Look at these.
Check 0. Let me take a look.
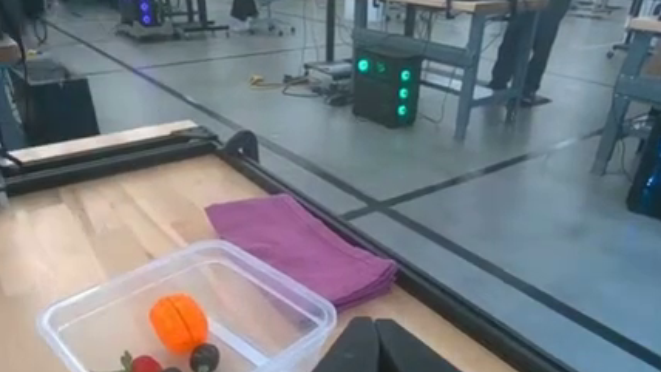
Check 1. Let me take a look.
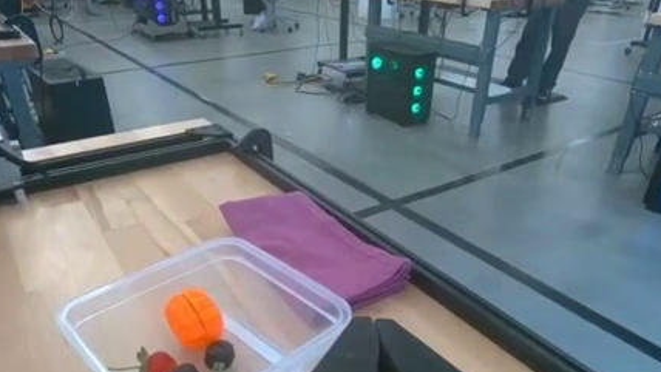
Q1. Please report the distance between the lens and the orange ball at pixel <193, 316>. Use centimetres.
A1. 40.8cm.

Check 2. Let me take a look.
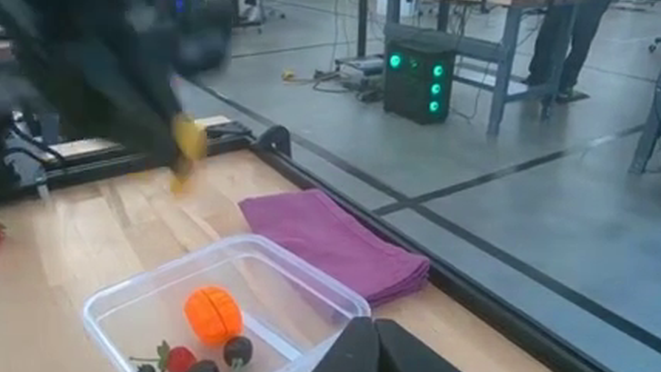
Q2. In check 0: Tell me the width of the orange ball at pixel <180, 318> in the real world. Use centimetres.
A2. 3.9cm.

